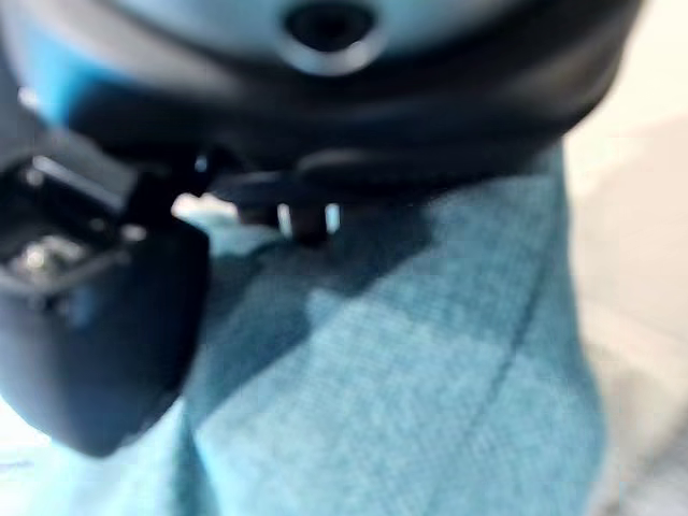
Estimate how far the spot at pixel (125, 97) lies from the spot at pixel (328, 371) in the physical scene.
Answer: Around 6.2 centimetres
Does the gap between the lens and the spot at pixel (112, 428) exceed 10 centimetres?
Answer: Nope
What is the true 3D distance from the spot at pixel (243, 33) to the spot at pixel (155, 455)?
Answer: Around 10.1 centimetres
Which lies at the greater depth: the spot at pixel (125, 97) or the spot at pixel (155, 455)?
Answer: The spot at pixel (155, 455)
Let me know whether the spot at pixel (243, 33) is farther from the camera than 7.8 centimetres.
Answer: Nope
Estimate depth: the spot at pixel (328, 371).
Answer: Around 7.4 centimetres
